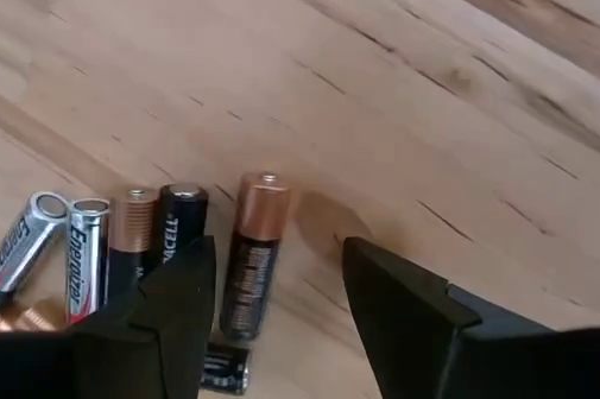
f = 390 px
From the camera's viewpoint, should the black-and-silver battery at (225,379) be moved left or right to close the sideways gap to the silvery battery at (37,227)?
left
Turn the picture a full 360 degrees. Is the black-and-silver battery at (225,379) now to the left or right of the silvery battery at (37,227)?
right
